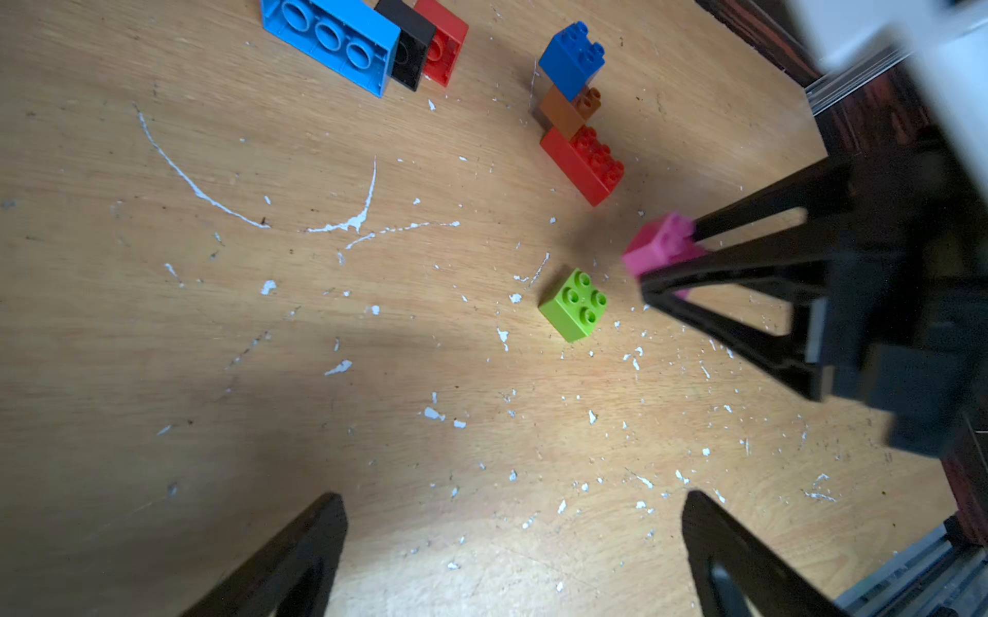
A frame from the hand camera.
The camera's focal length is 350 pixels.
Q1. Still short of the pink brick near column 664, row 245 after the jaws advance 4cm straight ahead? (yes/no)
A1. yes

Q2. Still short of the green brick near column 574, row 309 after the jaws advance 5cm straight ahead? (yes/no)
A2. yes

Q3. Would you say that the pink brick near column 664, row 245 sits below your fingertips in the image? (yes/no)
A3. no

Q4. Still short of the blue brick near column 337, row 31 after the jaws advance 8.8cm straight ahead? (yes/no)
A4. yes

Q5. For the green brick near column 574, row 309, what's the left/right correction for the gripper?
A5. right by 4.3cm

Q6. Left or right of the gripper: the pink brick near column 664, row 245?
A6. right

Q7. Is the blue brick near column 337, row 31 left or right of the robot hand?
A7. left

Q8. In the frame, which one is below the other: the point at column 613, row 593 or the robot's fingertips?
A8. the point at column 613, row 593

